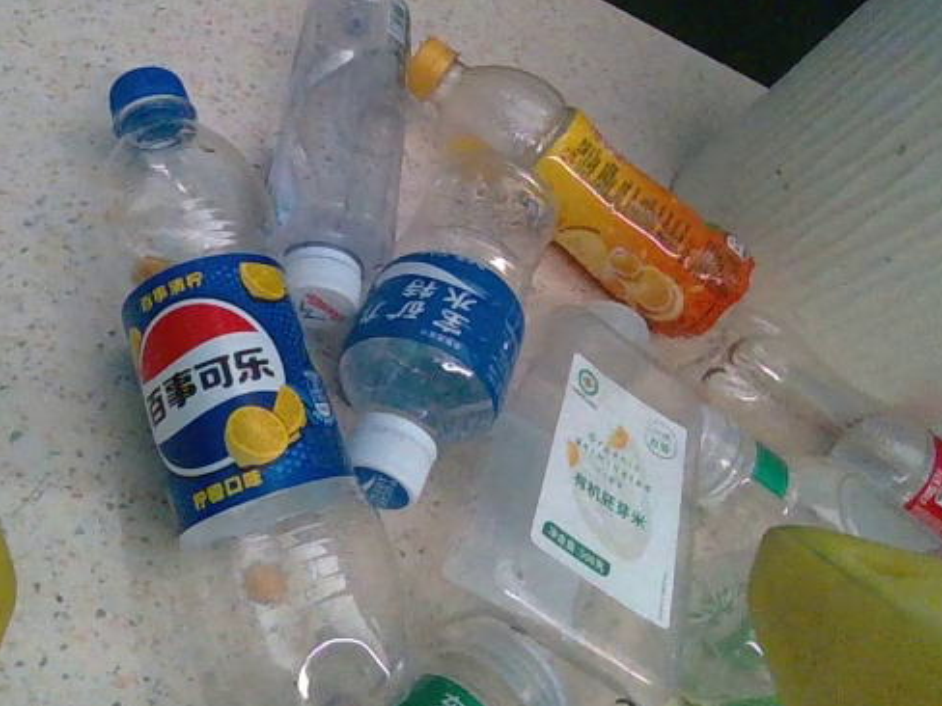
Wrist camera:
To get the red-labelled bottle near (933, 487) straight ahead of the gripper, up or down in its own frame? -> In gripper coordinates, the vertical direction toward the red-labelled bottle near (933, 487) is down.
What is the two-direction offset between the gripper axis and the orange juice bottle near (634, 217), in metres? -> To line the gripper up with the orange juice bottle near (634, 217) in its own frame, it should move 0.124 m right and 0.065 m down.
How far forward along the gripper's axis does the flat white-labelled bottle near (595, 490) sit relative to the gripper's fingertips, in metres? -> About 0.142 m along the axis.
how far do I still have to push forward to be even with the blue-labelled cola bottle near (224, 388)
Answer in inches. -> Looks like 4.4 in.
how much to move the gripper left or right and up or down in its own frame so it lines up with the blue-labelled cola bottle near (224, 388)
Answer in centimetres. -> The gripper should go 4.5 cm left and 5.3 cm down.
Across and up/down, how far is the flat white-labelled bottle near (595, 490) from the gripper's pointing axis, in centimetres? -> Shift 7.8 cm right and 11.6 cm down.
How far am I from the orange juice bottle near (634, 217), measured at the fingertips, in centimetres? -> It's 31.3 cm.
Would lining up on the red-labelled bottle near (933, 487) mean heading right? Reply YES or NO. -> YES.
